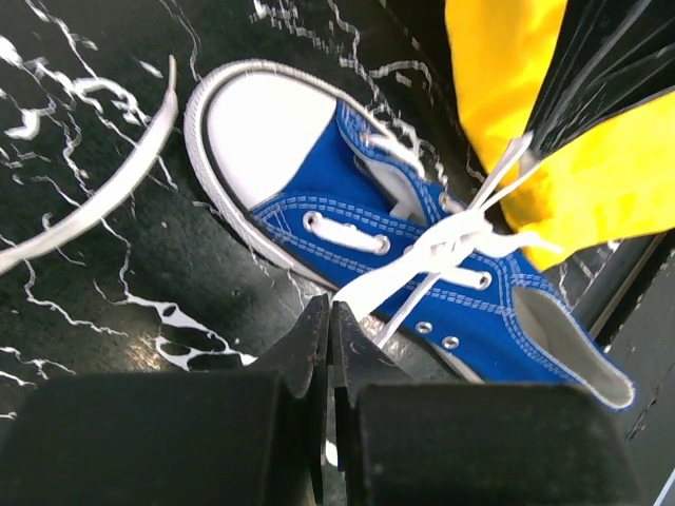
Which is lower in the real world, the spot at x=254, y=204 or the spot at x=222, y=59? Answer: the spot at x=222, y=59
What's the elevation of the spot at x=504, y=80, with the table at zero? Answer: 0.024 meters
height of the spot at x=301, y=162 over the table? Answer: 0.044 meters
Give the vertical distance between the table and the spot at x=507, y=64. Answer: 0.026 meters
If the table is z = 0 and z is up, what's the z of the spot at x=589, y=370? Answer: 0.066 meters
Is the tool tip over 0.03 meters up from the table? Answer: yes
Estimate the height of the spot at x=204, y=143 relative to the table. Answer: 0.035 meters
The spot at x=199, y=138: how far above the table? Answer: 0.035 meters
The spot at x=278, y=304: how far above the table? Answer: 0.000 meters
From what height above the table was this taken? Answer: 0.224 meters
